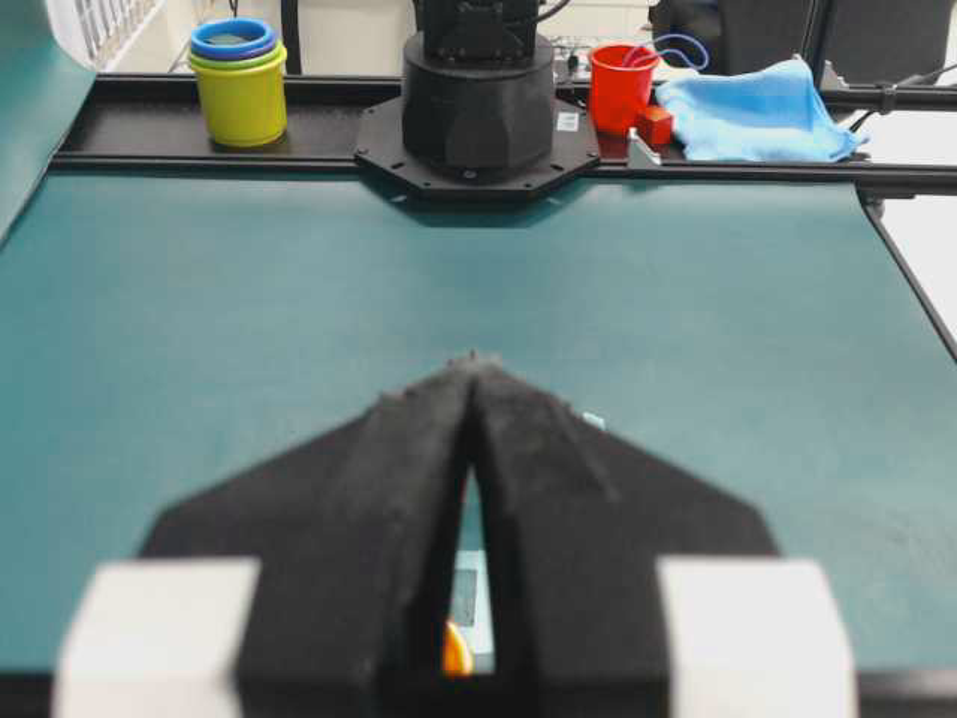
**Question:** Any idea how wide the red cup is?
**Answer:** around 5.0 cm

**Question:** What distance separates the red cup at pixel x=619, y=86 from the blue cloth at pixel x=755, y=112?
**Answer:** around 13.8 cm

